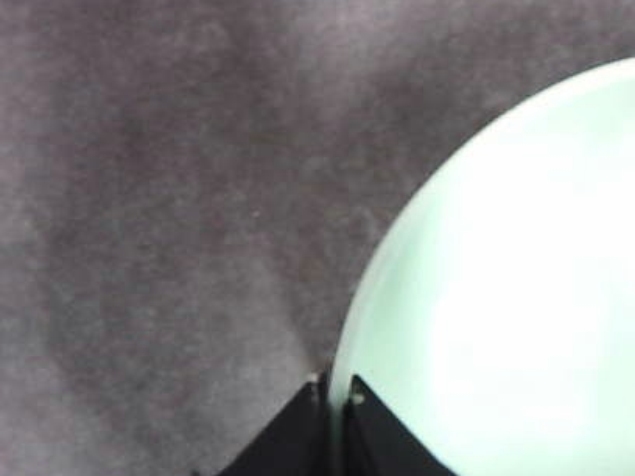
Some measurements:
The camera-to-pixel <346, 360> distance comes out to 0.118 m.
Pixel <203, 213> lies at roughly 0.183 m from the camera.
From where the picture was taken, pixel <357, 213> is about 0.189 m away.
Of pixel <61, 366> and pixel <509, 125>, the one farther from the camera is pixel <61, 366>.
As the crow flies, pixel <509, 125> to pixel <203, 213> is 0.087 m.
